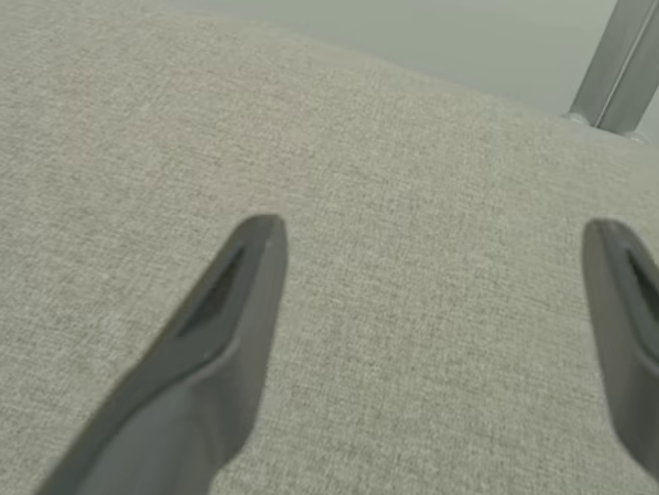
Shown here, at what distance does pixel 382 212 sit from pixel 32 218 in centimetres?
12.8

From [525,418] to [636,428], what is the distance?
6.30 inches

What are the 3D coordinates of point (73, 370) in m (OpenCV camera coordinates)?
(-0.072, 0.035, 0.222)

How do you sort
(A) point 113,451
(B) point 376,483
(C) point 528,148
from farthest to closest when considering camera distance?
(C) point 528,148 → (B) point 376,483 → (A) point 113,451

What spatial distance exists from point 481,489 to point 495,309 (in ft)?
0.243

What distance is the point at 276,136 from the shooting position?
1.089ft

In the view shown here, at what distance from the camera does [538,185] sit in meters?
0.344

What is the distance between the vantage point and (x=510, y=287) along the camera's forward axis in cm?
28.0

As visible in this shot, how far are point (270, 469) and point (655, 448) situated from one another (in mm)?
145

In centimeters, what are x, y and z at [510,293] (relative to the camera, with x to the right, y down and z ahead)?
(6.9, 1.7, 27.7)

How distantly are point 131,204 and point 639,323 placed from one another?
8.97 inches

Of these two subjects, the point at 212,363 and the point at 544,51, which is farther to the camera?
the point at 544,51

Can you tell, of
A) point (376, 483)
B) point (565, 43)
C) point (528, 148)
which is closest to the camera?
point (376, 483)

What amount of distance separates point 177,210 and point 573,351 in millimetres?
153

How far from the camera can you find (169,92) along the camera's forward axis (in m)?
0.350

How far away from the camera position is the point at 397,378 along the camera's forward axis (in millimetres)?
238

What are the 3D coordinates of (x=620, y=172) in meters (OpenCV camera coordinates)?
(0.155, -0.040, 0.379)

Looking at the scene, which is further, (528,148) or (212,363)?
(528,148)

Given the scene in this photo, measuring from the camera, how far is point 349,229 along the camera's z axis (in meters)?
0.290

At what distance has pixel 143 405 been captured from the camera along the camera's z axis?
76 millimetres

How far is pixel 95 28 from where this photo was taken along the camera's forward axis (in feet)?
1.293

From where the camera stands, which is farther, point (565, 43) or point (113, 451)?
point (565, 43)

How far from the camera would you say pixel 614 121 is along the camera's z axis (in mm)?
734
